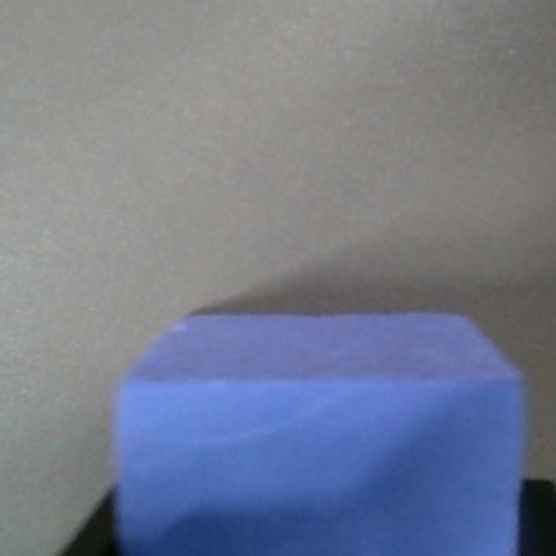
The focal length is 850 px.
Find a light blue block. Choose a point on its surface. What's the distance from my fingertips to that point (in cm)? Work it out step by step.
Where the fingertips would meet: at (336, 540), depth ≈ 16.4 cm
Light blue block: at (318, 493), depth ≈ 12.7 cm
Ahead = object depth - fingertip depth = 12.7 - 16.4 = -3.7 cm
Right of the fingertips ≈ 0.0 cm
Down from the fingertips ≈ -2.1 cm
Total distance = sqrt(ahead^2 + right^2 + down^2) = sqrt((-3.7)^2 + 0.0^2 + (-2.1)^2) = 4.3 cm
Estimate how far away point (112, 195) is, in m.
0.173
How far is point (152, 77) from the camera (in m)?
0.172
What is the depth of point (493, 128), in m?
0.178
